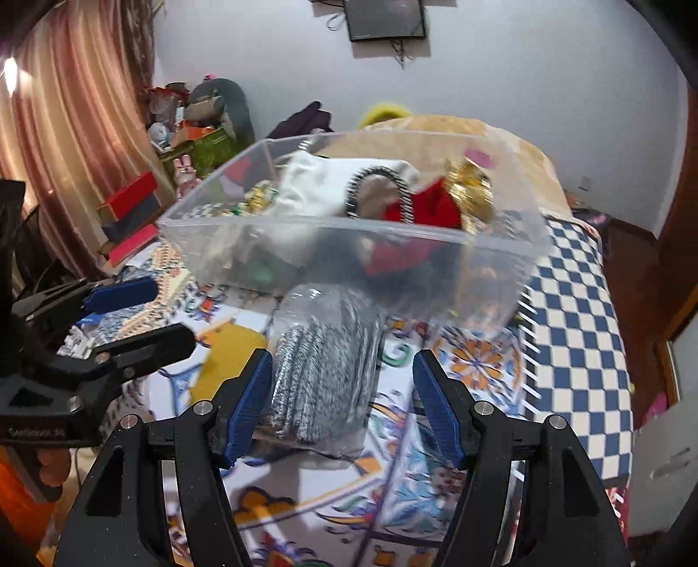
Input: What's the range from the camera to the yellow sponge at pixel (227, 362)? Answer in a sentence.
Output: It's 5.1 in away.
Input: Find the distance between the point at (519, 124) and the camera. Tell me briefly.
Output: About 40.7 in from the camera.
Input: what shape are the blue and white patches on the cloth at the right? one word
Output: Square
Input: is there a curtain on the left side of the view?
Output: Yes, a striped curtain hangs on the left.
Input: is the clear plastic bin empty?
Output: No, there are several items in it, including white and red fabric.
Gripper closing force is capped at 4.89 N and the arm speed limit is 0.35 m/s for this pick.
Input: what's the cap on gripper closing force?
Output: The gripper closing force is capped at 4.89 N.
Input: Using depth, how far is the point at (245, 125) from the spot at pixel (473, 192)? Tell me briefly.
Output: 70.1 in
